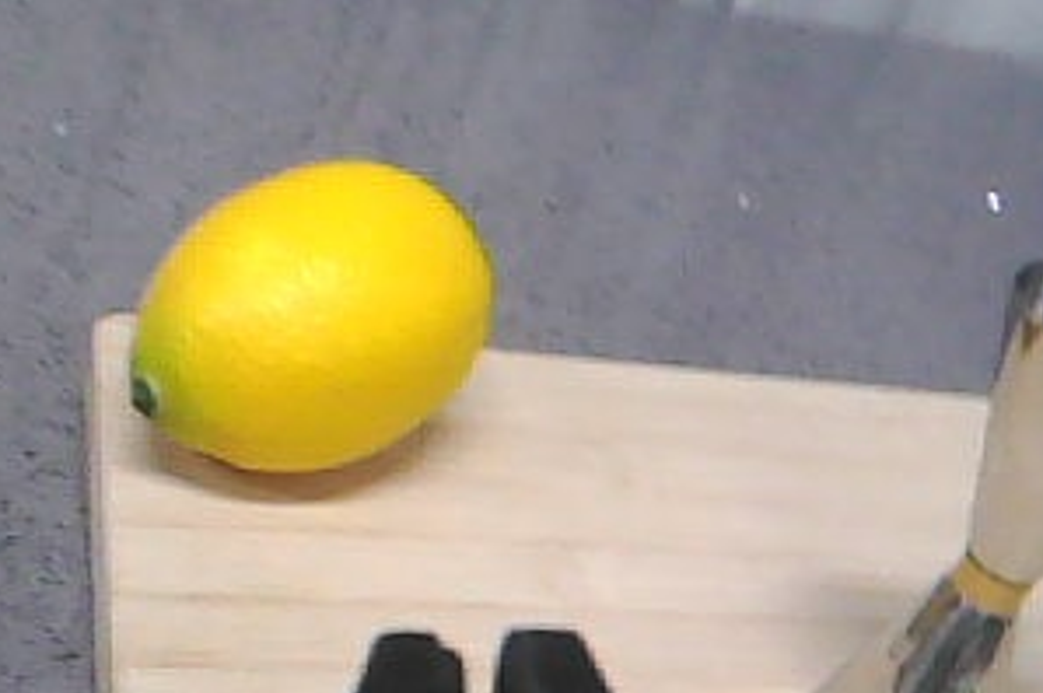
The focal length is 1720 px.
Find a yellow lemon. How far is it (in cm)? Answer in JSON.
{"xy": [316, 316], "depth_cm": 35.8}
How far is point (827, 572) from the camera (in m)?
0.423
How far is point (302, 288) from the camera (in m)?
0.359
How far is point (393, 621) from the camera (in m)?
0.361
